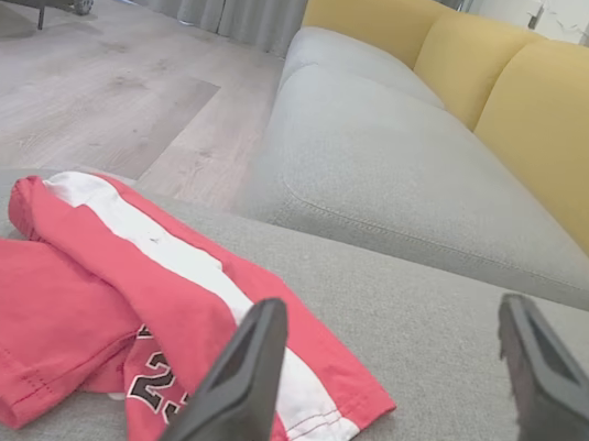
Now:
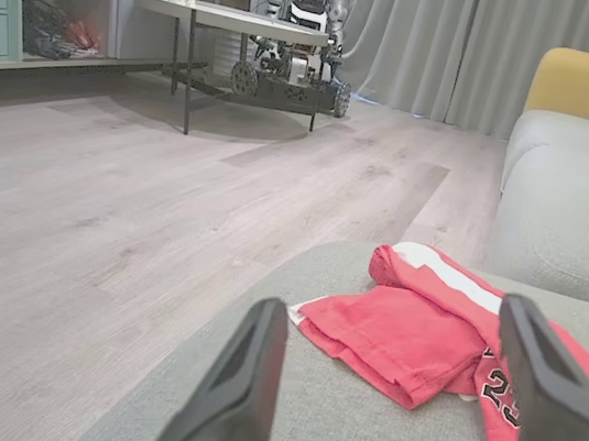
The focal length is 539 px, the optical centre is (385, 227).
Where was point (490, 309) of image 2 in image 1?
[167, 266]
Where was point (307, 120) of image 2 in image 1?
[35, 15]
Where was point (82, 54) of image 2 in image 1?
out of view
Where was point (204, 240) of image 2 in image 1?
out of view
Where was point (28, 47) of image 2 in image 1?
out of view
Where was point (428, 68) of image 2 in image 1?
out of view
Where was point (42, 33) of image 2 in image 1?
out of view
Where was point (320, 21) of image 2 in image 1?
out of view
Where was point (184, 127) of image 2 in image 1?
out of view
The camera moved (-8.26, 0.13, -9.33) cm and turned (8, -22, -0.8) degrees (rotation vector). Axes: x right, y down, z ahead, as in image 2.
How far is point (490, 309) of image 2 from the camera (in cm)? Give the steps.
Same point in image 1: (167, 266)
Lens distortion: small
Without the rotation = (167, 266) rotated by (-8, 22, 0.8) degrees = (382, 337)
Shift in x = 382 - 490 = -108 px
Pixels from centre = 382 - 385 = -3 px
Depth = (focal length * move right - pixels from centre * move ahead) / shift = (539 * (-8.26) - (-3) * (-9.33)) / (-108) = (-4452.14 - 27.99) / (-108) = -4480.13 / (-108) = 41.5 cm
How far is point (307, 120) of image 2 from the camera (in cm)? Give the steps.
Same point in image 1: (35, 15)
Lens distortion: too large to triangulate
Depth ≈ 273.4 cm
